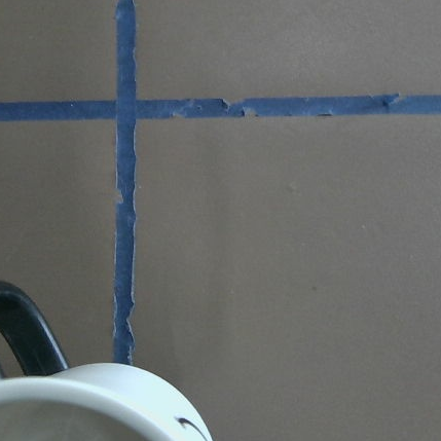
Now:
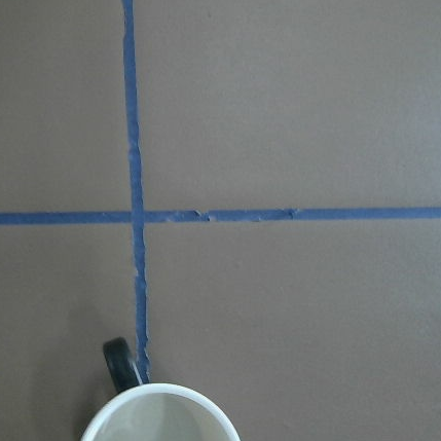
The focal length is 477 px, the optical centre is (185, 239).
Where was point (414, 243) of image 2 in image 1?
out of view
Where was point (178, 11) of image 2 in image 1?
out of view
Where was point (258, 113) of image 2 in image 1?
out of view
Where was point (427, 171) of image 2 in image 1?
out of view
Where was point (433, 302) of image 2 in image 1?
out of view
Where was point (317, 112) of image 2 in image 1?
out of view
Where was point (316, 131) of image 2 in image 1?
out of view
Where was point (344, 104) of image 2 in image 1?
out of view
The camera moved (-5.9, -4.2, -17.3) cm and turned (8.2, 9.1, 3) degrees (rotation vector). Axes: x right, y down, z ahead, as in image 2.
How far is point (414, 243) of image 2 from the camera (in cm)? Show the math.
Match in image 1: out of view, so can't triangulate
Depth by eye ≈ 44.4 cm
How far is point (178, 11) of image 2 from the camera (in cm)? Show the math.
Match in image 1: out of view, so can't triangulate
Depth by eye ≈ 47.5 cm
